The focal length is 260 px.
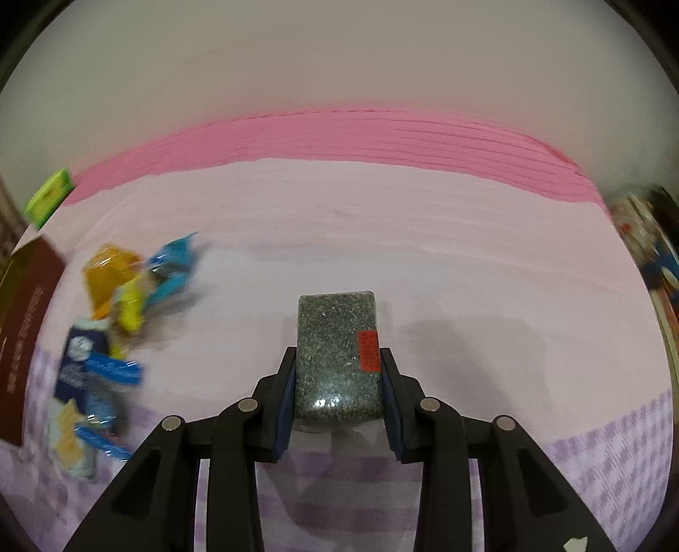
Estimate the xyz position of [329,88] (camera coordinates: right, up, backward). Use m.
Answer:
(-0.012, 0.292, -0.302)

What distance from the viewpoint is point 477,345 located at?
5.12 inches

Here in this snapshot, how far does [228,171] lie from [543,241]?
1.008 ft

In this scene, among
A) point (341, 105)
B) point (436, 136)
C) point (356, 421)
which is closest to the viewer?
point (356, 421)

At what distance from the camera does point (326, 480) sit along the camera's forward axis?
9.7 centimetres

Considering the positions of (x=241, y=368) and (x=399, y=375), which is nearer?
(x=399, y=375)

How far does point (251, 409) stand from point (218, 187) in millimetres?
213

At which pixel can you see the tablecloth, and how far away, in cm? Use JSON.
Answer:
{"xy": [467, 276], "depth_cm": 15.6}

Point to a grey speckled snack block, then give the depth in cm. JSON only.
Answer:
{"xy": [338, 361], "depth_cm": 10.8}

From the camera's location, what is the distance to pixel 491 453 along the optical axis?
2.36 inches

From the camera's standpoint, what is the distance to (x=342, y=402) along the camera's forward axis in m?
0.098

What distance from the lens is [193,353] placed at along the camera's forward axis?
134 mm

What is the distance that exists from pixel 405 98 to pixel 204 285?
14.27 inches

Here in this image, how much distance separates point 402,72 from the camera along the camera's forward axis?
10.49 inches

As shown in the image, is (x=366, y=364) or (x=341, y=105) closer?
(x=366, y=364)

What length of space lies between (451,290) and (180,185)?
27.6cm

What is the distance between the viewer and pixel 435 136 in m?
0.266

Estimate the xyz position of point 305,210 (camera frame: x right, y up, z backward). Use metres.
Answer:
(-0.024, 0.059, -0.191)

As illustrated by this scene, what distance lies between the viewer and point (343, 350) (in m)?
0.111
